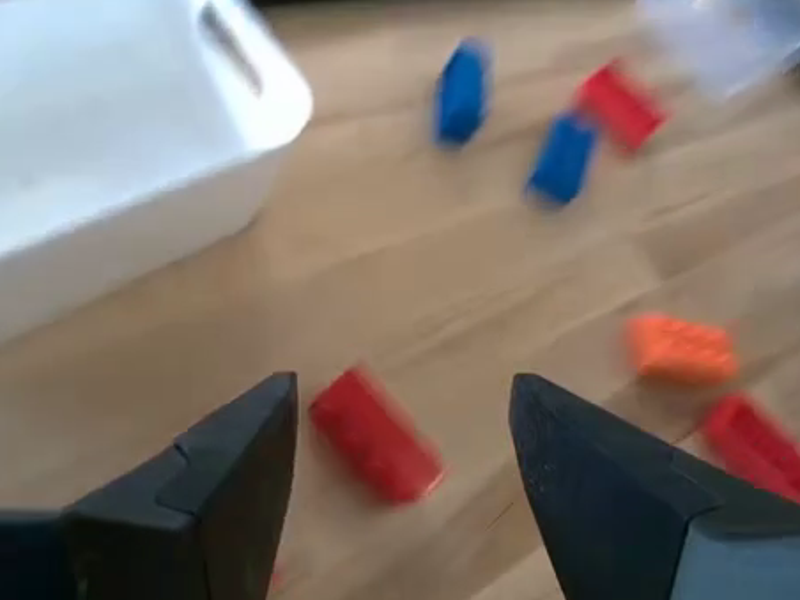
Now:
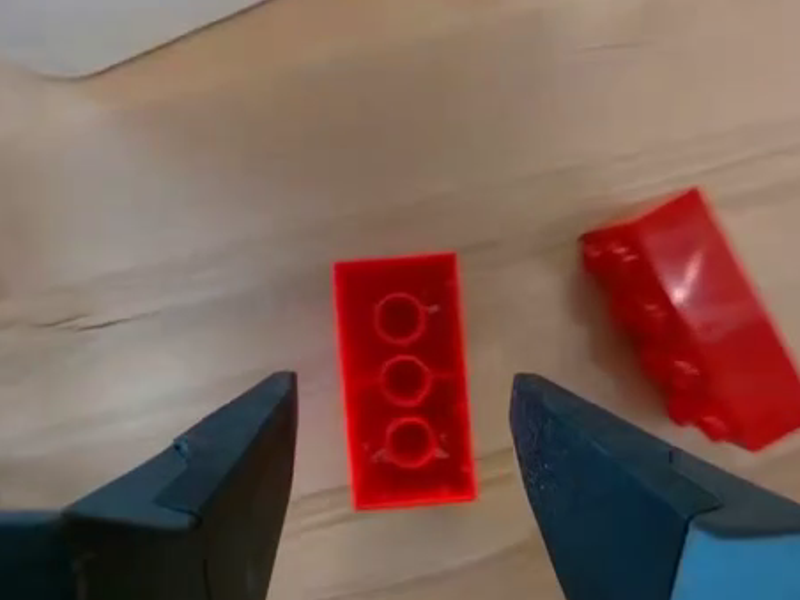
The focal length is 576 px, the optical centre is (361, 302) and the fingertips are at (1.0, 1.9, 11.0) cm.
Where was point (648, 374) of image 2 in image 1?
[367, 479]
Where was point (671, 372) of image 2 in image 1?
[376, 472]
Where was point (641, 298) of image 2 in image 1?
[348, 434]
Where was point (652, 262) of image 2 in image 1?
[346, 409]
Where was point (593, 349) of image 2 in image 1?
[332, 477]
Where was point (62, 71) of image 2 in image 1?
out of view
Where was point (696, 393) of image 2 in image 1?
[390, 480]
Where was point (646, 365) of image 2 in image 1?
[365, 474]
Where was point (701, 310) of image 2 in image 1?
[378, 431]
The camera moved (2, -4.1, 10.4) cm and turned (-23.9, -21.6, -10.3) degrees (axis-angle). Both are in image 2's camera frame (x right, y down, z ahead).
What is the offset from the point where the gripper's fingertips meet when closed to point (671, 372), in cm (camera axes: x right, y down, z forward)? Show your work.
Same point in image 1: (376, 472)
Lens distortion: small
With the camera's turn undone = (376, 472) rotated by (23.9, 21.6, 10.3) degrees = (593, 249)
Disparity in y = 249 - 372 = -123 px
Pixels from centre = 249 - 302 = -53 px
Depth = (focal length * move down - pixels from centre * move ahead) / disparity = (576 * (-4.1) - (-53) * 10.4) / (-123) = (-2361.6 - (-551.2)) / (-123) = -1810.4 / (-123) = 14.7 cm
Right of the camera = (x - centre x) * depth / focal length = (671 - 361) * 14.7 / 576 = 7.9 cm
Down from the camera = (y - centre y) * depth / focal length = (372 - 302) * 14.7 / 576 = 1.8 cm
Offset = (right, down, depth) - fingertips = (7.9, 1.8, 14.7) - (1.0, 1.9, 11.0) = (6.9, -0.1, 3.7) cm
Is that point where the fingertips would close? no
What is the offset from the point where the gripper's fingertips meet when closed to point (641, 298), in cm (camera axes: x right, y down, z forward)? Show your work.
Same point in image 1: (348, 434)
Lens distortion: small
With the camera's turn undone = (348, 434) rotated by (23.9, 21.6, 10.3) degrees = (573, 205)
Disparity in y = 205 - 298 = -93 px
Pixels from centre = 205 - 302 = -97 px
Depth = (focal length * move down - pixels from centre * move ahead) / disparity = (576 * (-4.1) - (-97) * 10.4) / (-93) = (-2361.6 - (-1008.8)) / (-93) = -1352.8 / (-93) = 14.5 cm
Right of the camera = (x - centre x) * depth / focal length = (641 - 361) * 14.5 / 576 = 7.0 cm
Down from the camera = (y - centre y) * depth / focal length = (298 - 302) * 14.5 / 576 = -0.1 cm
Offset = (right, down, depth) - fingertips = (7.0, -0.1, 14.5) - (1.0, 1.9, 11.0) = (6.0, -2.0, 3.5) cm
Is that point where the fingertips would close? no
